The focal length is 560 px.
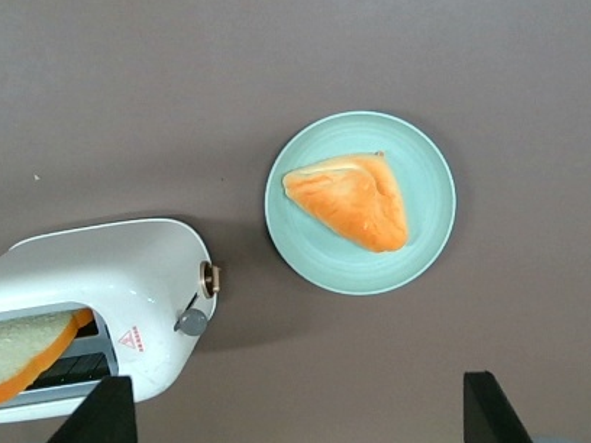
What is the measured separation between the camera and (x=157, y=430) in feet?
2.325

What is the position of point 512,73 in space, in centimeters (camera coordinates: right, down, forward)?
(22.5, -15.4, 55.4)

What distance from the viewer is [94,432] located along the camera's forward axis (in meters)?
0.123

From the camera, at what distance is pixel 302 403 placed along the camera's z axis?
0.683m

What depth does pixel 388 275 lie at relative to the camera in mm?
611

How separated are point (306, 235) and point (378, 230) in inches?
3.32

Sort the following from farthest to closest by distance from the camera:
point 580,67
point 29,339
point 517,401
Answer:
point 517,401, point 580,67, point 29,339

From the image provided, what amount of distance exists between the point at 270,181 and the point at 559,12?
0.346 metres

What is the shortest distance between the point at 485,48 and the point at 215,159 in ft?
1.011

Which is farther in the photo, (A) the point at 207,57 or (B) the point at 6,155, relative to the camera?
(B) the point at 6,155

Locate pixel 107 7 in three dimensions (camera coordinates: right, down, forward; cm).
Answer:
(-19.2, -21.9, 57.0)

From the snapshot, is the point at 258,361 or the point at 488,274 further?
the point at 258,361

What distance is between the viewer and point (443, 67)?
0.558m

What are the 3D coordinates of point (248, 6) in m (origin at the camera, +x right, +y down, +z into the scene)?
(-0.048, -0.219, 0.558)

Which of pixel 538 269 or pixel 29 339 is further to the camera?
pixel 538 269

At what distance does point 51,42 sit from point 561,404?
0.704 m

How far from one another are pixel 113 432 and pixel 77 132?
533 millimetres

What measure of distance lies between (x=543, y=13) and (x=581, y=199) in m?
0.203

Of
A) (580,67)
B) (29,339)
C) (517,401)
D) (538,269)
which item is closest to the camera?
(29,339)

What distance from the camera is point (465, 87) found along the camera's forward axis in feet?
1.844

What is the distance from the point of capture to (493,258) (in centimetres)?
61.3

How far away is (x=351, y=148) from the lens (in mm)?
582

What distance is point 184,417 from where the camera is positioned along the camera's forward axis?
0.700m
